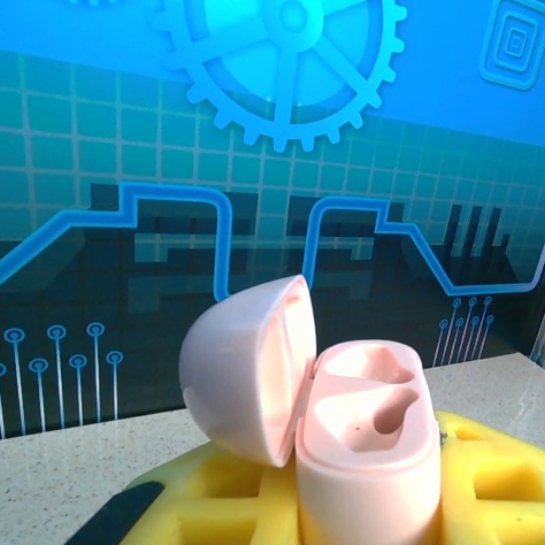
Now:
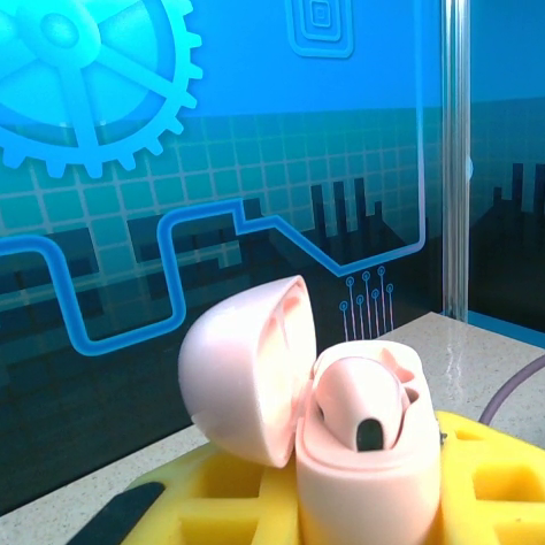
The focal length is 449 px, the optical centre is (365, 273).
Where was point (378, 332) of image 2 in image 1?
[465, 358]
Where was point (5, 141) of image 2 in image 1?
[221, 104]
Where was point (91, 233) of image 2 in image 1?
[258, 200]
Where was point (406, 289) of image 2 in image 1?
[503, 324]
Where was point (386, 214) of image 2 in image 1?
[510, 248]
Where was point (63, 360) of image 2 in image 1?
[202, 304]
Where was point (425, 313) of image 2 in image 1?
[514, 352]
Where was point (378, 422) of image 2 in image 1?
moved
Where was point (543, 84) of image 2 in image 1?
out of view
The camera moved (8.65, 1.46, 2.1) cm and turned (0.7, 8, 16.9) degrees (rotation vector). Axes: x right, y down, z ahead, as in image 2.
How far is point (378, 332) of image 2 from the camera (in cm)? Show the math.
Match in image 1: (465, 358)
Lens distortion: small
With the camera's turn undone = (465, 358) rotated by (-0.7, -8, -16.9) degrees = (422, 338)
Parallax in x = 422 − 378 = 44 px
Pixels from centre = 422 − 365 = 57 px
Depth = (focal length × move right − pixels from centre × move ahead) ÷ parallax = (449 × 8.65 − 57 × 2.1) ÷ 44 = (3883.85 − 119.7) ÷ 44 = 3764.15 ÷ 44 = 85.5 cm
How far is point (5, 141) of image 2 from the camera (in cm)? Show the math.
Match in image 1: (221, 104)
Lens distortion: too large to triangulate
Estimated depth ≈ 43.6 cm
